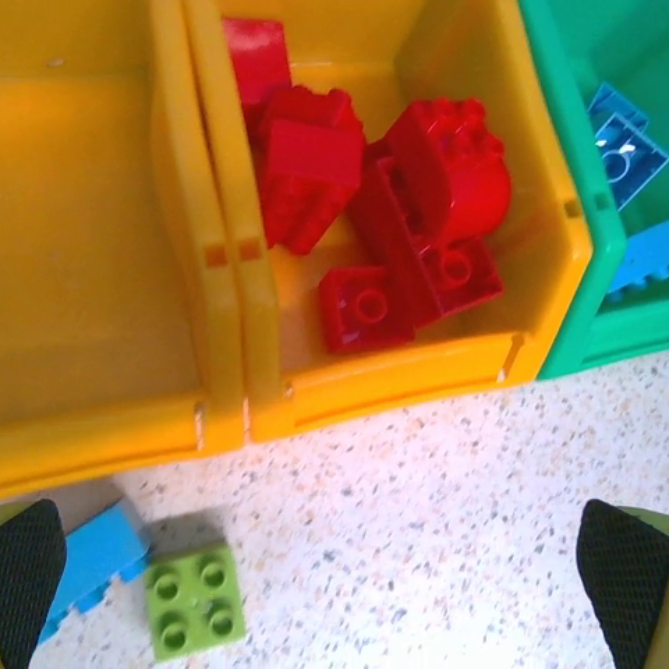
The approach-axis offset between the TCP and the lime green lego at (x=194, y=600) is 5.8cm.
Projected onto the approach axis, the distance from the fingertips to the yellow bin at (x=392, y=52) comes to 22.8cm.
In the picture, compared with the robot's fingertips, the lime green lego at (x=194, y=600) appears lower.
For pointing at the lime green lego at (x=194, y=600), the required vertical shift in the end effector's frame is down.
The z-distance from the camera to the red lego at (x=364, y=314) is 21.9cm.
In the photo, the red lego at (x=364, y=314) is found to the right of the gripper.
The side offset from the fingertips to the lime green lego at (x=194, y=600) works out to 4.4cm to the left.
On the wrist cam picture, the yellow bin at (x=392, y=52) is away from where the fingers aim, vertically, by 7.6cm up.
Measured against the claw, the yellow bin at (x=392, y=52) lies right.
